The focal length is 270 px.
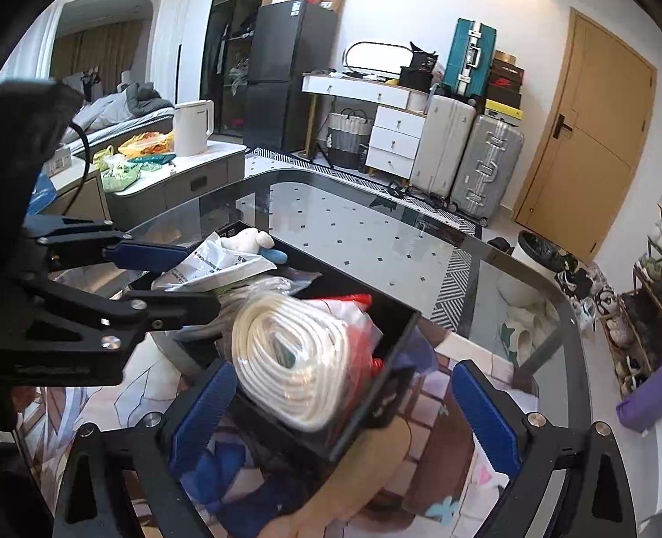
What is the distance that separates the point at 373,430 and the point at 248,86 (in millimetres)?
2668

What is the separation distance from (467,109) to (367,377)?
181.2 cm

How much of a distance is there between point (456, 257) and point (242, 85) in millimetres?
2591

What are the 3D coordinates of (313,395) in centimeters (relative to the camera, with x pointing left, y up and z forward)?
(0.9, -5.9, 11.8)

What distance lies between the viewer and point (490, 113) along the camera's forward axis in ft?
4.397

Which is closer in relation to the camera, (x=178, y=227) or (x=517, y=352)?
(x=517, y=352)

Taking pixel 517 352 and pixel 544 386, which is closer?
pixel 544 386

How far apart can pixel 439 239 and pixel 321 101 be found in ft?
7.007

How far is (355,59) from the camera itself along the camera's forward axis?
1.784 meters

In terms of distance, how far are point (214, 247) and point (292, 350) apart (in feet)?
0.305

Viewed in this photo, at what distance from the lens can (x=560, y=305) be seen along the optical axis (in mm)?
363

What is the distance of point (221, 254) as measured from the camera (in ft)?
0.545

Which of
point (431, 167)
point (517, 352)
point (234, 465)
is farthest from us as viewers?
point (431, 167)

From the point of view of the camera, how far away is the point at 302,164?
6.679 feet

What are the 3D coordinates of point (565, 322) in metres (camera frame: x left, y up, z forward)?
(-0.395, -0.082, 0.325)

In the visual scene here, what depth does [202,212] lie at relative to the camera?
40.8 centimetres

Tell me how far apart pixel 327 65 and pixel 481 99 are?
135.5cm

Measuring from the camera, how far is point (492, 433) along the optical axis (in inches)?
2.51

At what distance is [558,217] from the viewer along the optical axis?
5.438 feet

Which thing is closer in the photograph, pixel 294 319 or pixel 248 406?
pixel 248 406

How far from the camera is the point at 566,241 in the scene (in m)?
1.693

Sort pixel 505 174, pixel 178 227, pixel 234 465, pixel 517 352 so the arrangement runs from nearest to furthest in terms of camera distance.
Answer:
pixel 234 465 → pixel 517 352 → pixel 178 227 → pixel 505 174

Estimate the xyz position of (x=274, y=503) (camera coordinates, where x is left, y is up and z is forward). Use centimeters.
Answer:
(4.0, -15.0, 12.5)
